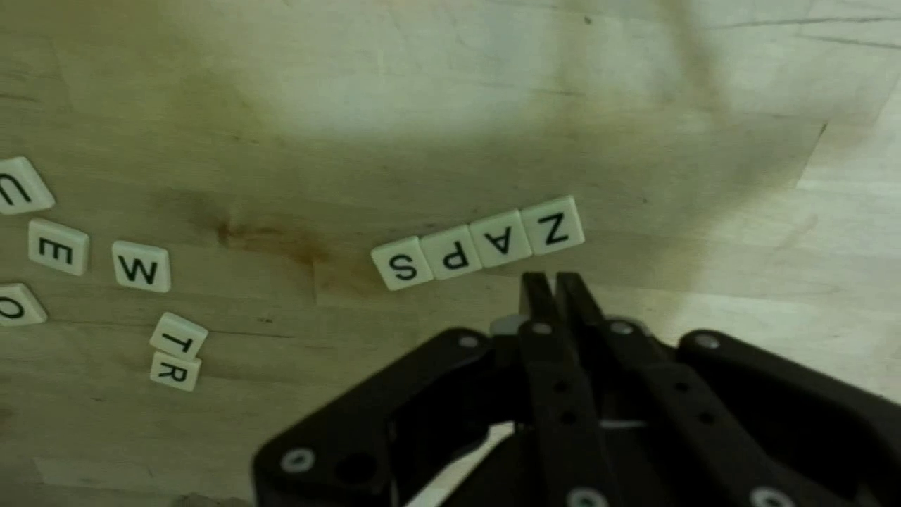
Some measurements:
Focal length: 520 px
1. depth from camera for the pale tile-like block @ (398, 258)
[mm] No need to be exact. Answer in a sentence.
The picture puts the pale tile-like block @ (398, 258) at a depth of 191 millimetres.
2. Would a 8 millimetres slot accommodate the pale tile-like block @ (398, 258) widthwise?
No.
